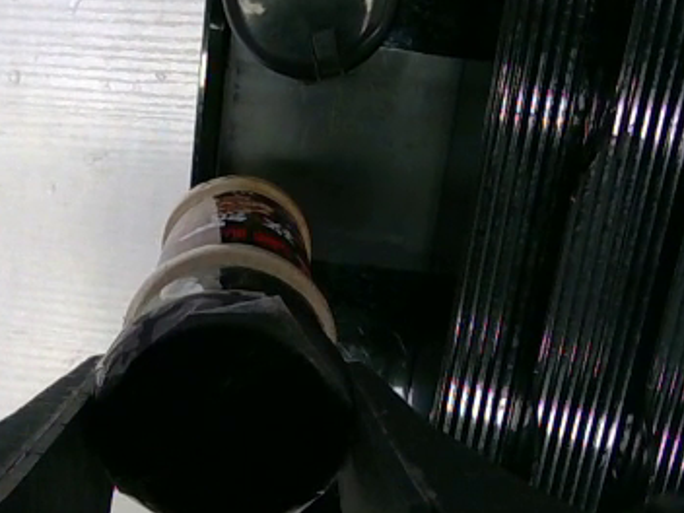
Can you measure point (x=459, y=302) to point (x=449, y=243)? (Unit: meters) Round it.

About 0.02 m.

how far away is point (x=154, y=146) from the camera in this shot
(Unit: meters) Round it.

Depth: 0.28 m.

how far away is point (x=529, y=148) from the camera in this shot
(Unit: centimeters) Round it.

About 28 cm from the camera.

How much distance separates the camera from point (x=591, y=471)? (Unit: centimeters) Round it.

Its depth is about 31 cm.

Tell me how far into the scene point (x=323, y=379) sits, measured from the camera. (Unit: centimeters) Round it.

Roughly 11 cm.

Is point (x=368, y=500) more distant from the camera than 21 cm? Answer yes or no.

no

